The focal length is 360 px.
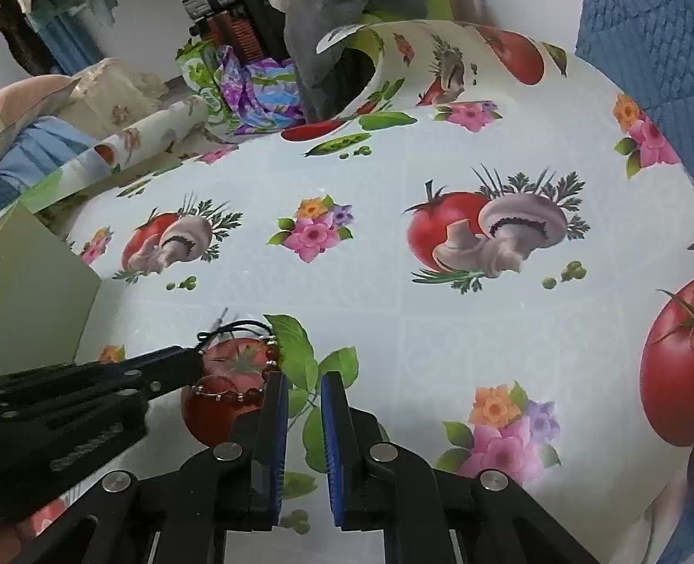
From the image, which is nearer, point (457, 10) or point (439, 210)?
point (439, 210)

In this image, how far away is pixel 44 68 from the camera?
1019 millimetres

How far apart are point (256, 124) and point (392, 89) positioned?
847 mm

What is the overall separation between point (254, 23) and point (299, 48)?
2.990 feet

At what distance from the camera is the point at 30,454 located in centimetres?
6.1

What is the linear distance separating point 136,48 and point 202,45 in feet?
3.83

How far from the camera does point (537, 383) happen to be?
0.481 feet

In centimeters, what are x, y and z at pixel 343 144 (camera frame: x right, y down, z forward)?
(-0.1, -11.2, 27.9)

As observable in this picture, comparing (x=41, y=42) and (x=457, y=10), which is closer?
(x=457, y=10)

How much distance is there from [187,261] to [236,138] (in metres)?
1.14

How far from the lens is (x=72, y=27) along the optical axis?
1.35 metres

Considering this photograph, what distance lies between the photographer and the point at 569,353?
0.14 meters

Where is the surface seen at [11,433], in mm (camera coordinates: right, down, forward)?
(-103, 48, 68)

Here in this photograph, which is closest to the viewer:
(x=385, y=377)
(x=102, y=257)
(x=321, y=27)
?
(x=385, y=377)

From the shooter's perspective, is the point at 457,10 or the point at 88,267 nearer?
the point at 88,267

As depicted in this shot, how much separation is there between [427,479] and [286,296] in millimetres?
157

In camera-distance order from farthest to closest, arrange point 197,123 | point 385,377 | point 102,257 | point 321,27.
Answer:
1. point 197,123
2. point 321,27
3. point 102,257
4. point 385,377

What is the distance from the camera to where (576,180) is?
7.08 inches

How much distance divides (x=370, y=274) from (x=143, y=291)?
168 mm

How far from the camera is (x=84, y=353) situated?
0.22 meters

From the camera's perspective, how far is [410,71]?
0.44 metres

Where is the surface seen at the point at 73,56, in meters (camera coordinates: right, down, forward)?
(-1.696, -1.510, 1.471)

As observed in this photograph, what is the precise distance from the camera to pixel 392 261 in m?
0.21
